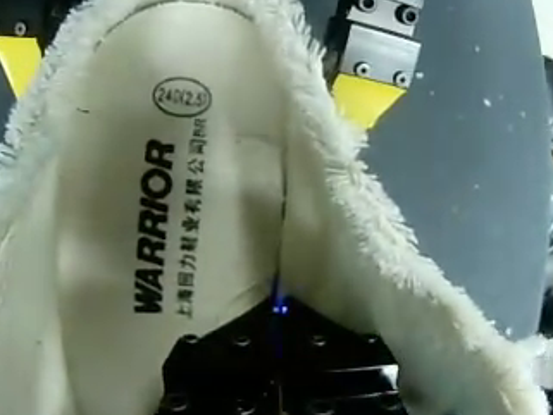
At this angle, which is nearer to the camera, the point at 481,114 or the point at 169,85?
the point at 169,85

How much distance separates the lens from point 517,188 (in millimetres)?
172

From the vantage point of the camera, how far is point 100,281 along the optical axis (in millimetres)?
97

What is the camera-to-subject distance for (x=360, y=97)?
91mm

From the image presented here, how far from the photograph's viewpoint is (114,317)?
0.320ft

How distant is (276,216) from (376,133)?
63mm

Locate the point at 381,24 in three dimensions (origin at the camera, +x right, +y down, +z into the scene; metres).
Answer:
(0.027, -0.046, 0.081)

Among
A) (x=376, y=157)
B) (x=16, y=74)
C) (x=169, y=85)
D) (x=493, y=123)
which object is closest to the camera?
(x=16, y=74)

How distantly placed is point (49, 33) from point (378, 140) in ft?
0.406

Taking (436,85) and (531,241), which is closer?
(436,85)

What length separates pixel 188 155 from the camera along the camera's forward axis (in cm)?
10.3

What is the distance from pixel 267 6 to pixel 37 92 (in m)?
0.067

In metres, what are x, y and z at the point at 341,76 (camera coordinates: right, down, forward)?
(0.017, -0.033, 0.087)

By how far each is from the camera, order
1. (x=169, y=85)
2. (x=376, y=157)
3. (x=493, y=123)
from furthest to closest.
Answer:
(x=493, y=123) → (x=376, y=157) → (x=169, y=85)

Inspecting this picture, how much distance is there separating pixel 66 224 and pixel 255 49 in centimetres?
7.4

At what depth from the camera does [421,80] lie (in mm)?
149

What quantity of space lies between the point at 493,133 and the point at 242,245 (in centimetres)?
14.5

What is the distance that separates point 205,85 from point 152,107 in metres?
0.017

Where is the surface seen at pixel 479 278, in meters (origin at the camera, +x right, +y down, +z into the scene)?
(0.103, 0.038, 0.164)

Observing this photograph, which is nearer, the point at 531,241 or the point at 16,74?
the point at 16,74

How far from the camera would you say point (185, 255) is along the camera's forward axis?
0.104 m

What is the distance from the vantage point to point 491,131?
6.45 inches

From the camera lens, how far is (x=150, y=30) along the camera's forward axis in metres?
0.092
